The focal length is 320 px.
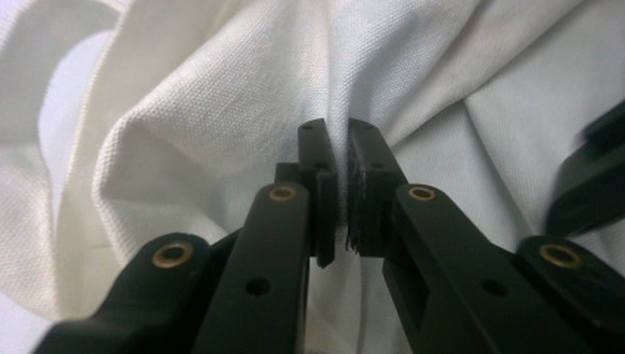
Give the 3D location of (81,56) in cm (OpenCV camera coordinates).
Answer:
(-12.6, -6.6, 17.3)

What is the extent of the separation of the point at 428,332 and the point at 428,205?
0.025 metres

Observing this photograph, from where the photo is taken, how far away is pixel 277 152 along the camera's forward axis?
10.7 centimetres

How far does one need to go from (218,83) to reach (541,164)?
4.24 inches

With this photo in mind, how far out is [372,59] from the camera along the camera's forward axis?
96mm

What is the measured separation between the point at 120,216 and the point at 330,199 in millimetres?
58

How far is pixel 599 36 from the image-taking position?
0.134 m

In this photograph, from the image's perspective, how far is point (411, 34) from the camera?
0.099m

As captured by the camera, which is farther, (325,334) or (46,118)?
(46,118)

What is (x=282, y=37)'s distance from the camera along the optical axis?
104 millimetres

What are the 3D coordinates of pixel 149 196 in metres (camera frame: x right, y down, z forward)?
(-0.048, 0.006, 0.093)

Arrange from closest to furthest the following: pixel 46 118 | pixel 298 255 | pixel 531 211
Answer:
pixel 298 255 → pixel 531 211 → pixel 46 118

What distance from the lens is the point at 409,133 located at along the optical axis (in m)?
0.115

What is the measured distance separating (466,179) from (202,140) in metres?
0.090

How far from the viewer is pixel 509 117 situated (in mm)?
113

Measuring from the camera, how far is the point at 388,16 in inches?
3.87

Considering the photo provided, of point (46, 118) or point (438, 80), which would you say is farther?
point (46, 118)

